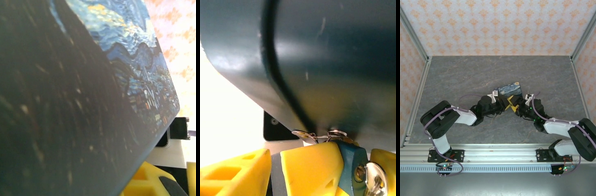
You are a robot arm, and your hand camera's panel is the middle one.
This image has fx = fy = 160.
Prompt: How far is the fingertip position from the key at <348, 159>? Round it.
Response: 2 cm in a straight line.

